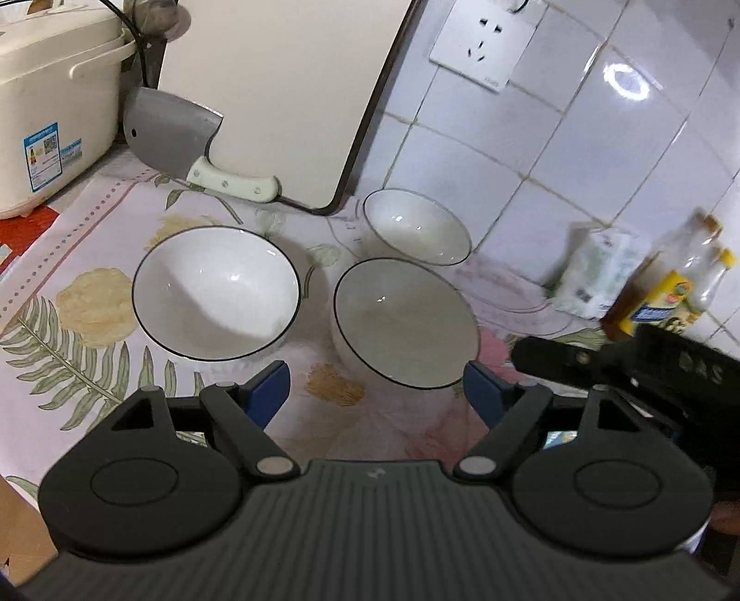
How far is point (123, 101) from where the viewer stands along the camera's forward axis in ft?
1.035

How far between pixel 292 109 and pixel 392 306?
9.05 inches

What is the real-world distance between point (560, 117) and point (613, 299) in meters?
0.276

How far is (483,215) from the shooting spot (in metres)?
0.428

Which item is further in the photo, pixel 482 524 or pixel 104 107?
pixel 104 107

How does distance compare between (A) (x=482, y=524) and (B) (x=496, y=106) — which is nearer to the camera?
(A) (x=482, y=524)

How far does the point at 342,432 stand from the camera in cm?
23.8

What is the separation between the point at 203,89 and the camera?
12.41 inches

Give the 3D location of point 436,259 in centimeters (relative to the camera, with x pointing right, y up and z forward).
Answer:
(6.6, 2.7, 35.9)

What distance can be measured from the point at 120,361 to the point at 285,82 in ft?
1.001

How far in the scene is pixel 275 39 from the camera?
0.921 ft

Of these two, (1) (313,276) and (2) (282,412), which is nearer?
(2) (282,412)

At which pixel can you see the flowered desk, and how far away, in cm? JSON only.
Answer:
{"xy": [393, 426], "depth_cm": 25.5}

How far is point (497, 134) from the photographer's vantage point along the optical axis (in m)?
0.354

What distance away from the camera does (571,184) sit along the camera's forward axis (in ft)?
1.220

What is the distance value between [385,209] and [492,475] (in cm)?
33.6

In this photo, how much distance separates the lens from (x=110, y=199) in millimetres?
291

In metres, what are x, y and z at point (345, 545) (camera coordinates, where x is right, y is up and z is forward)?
(-0.004, -0.038, 0.040)

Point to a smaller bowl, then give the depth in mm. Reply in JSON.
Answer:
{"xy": [416, 227], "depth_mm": 385}
